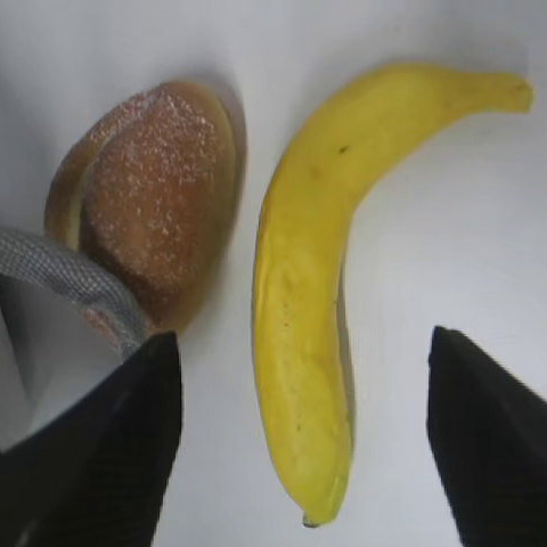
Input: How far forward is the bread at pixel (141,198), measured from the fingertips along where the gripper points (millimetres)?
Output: 95mm
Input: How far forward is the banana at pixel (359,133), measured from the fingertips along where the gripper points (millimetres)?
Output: 106mm
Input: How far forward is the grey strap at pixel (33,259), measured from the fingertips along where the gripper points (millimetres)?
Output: 71mm
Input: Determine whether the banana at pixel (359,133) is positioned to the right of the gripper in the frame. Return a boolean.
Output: True
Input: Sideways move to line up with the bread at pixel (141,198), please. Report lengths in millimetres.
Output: Left by 56mm
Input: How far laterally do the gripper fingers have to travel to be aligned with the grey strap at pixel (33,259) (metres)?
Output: Left by 0.087m
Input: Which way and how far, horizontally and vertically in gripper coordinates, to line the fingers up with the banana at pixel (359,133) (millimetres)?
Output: Right by 23mm, then up by 28mm
